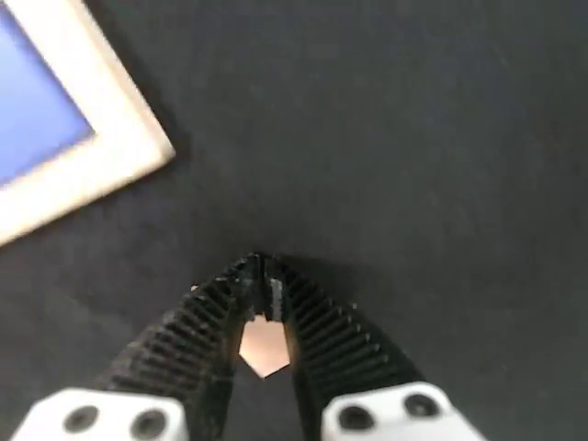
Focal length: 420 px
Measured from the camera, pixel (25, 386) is 14cm away.
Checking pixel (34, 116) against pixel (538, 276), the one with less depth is pixel (34, 116).
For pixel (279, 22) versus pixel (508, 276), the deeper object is pixel (508, 276).
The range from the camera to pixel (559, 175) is 12cm.
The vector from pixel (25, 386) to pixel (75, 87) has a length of 11cm.
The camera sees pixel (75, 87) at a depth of 10cm.
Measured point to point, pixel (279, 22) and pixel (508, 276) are 10cm apart.
